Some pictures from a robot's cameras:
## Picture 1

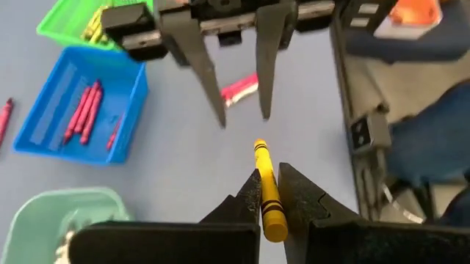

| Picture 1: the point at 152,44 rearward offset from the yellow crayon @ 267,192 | 4.1 inches |
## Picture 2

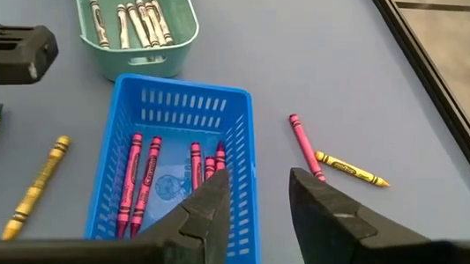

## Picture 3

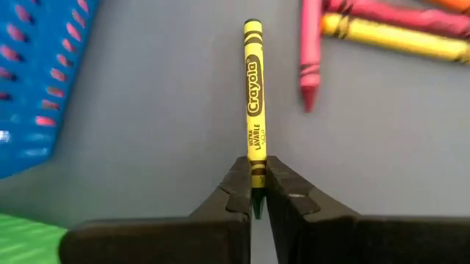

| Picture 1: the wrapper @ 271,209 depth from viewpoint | 3.0 inches |
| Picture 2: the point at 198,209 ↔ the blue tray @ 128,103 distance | 7.7 inches |
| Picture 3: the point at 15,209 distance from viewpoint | 4.5 inches |
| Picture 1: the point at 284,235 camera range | 2.9 inches |
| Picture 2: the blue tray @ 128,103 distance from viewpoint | 9.5 inches |
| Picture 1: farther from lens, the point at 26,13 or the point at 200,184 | the point at 26,13 |
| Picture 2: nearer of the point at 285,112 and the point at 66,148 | the point at 66,148 |
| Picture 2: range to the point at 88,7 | 12.3 inches |
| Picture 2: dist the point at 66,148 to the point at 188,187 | 4.3 inches |
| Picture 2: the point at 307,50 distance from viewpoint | 15.3 inches |
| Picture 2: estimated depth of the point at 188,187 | 10.0 inches |
